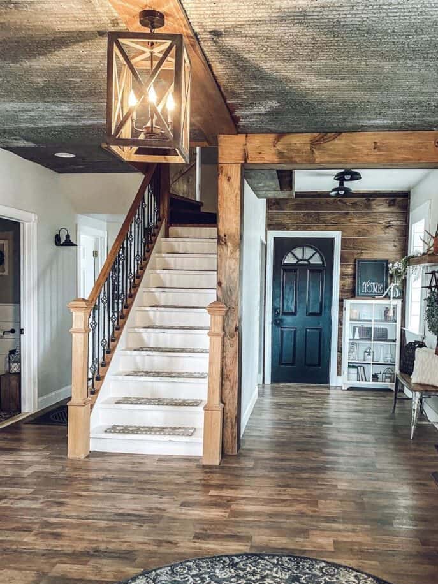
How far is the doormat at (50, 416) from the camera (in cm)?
521.1
